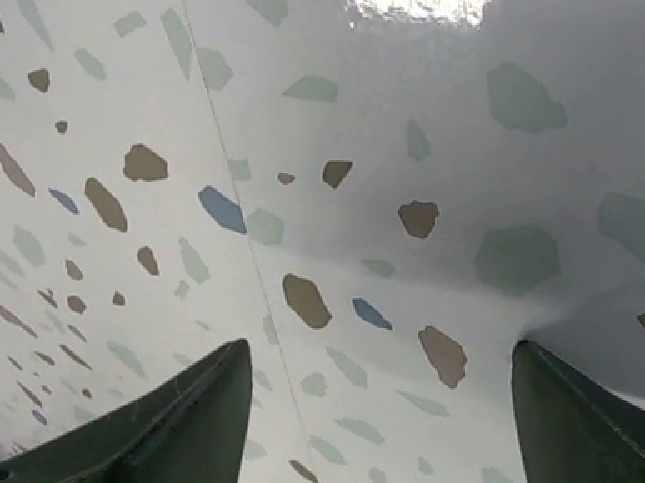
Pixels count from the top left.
<question>How far does point column 85, row 383 lie from the point of view of this shot?</question>
<answer>0.315 metres.</answer>
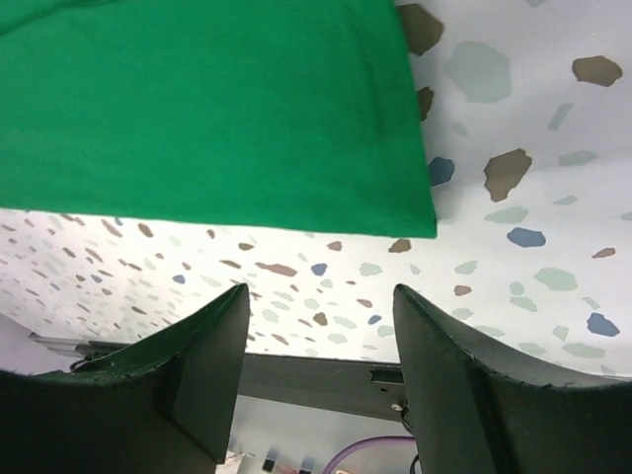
<question>How far does point column 120, row 288 lie from the point of view of this shot?</question>
<answer>0.402 metres.</answer>
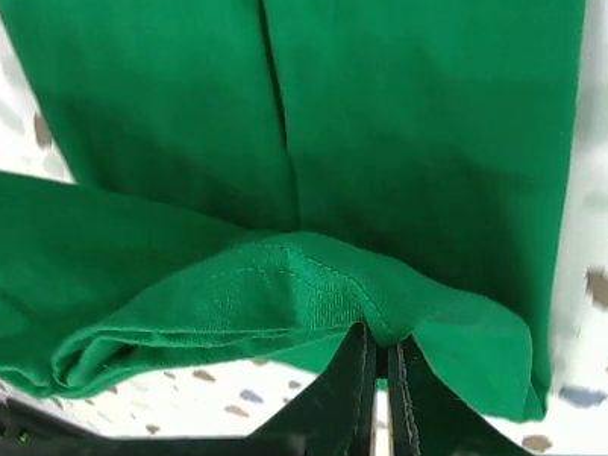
<question>How far does point column 420, row 0 lie from the point of view of this shot?</question>
<answer>0.159 metres.</answer>
